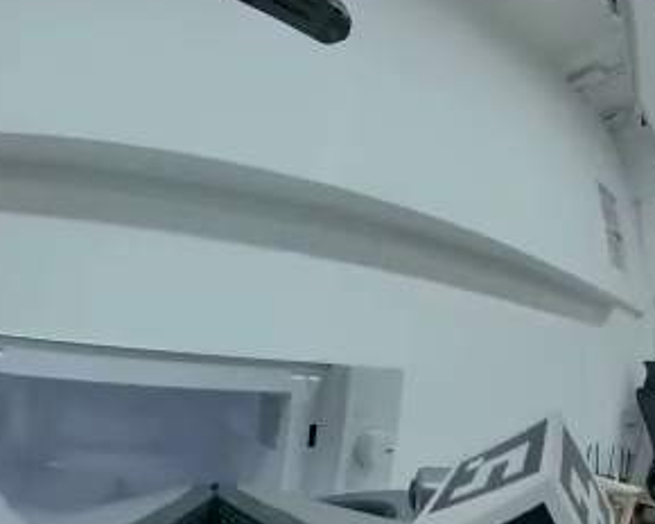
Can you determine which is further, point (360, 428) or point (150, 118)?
point (150, 118)

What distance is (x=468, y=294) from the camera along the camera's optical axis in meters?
1.346

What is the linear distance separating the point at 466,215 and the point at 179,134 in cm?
92.9

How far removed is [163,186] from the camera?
85.2 cm

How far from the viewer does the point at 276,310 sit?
0.936 m

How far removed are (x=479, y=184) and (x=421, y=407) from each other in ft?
2.649

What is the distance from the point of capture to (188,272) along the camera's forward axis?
0.834 metres

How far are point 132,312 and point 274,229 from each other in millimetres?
463

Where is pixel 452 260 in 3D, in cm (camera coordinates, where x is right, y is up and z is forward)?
(46.8, 1.1, 133.5)

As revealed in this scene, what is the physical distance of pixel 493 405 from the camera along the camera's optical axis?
1.330 metres

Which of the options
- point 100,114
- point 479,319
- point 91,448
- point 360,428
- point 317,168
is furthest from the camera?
point 479,319

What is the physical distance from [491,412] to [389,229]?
83.4 centimetres

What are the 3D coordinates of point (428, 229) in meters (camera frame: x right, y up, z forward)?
(0.335, 0.111, 1.201)

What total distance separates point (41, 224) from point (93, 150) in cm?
23.8

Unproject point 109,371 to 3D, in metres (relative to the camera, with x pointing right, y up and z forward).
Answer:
(-0.162, -0.081, 0.212)

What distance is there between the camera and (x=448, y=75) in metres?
1.387

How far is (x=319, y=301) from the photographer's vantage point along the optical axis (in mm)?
1009

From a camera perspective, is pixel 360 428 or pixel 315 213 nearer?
pixel 360 428

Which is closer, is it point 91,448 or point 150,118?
point 91,448

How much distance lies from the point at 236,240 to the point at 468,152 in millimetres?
924

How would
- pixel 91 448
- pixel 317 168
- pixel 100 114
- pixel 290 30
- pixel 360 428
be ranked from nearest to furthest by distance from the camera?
pixel 360 428 → pixel 91 448 → pixel 100 114 → pixel 317 168 → pixel 290 30

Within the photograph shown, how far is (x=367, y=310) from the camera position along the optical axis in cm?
108.8

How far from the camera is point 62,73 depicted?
644mm
